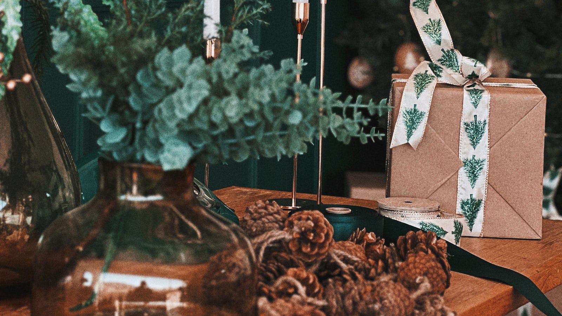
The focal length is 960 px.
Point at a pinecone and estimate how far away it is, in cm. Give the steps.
Location: (347, 258)
Endpoints: (320, 263), (366, 259)
Span in the image = sqrt((366 - 320)^2 + (263 - 259)^2) = 46 px
Actual span: about 4.6 cm
Distance = focal length * actual span / span in the image = 960 * 4.6 / 46 = 96.0 cm
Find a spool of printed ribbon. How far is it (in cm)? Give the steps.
Location: (423, 216)
Endpoints: (377, 201), (462, 230)
Span in the image = sqrt((462 - 377)^2 + (230 - 201)^2) = 90 px
Actual span: about 12.0 cm
Distance = focal length * actual span / span in the image = 960 * 12.0 / 90 = 128.0 cm
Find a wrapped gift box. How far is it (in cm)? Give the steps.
Location: (503, 157)
Endpoints: (389, 127), (542, 177)
Span in the image = sqrt((542 - 389)^2 + (177 - 127)^2) = 161 px
Actual span: about 23.3 cm
Distance = focal length * actual span / span in the image = 960 * 23.3 / 161 = 138.9 cm
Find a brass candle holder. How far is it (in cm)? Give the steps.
Location: (210, 57)
Endpoints: (206, 185), (212, 38)
Span in the image = sqrt((212 - 206)^2 + (185 - 38)^2) = 147 px
Actual span: about 21.2 cm
Distance = focal length * actual span / span in the image = 960 * 21.2 / 147 = 138.4 cm
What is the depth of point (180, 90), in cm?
77.2
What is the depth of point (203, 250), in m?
0.83
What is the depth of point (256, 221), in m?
1.03
